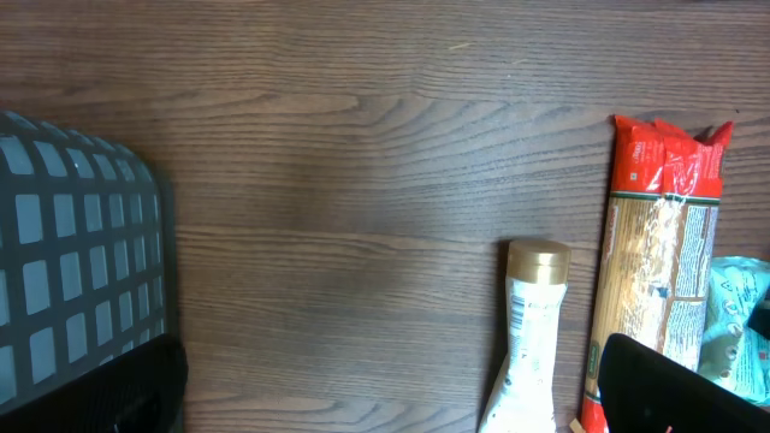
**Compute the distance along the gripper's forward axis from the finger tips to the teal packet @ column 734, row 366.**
165 mm

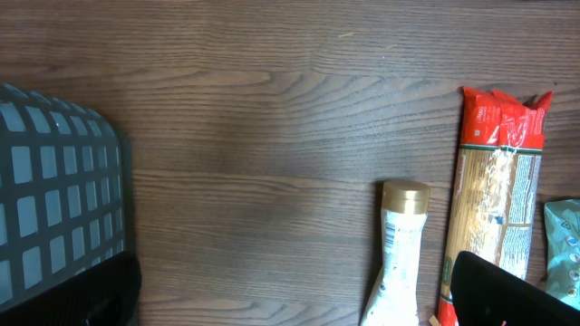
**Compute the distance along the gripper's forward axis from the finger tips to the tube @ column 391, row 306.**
149 mm

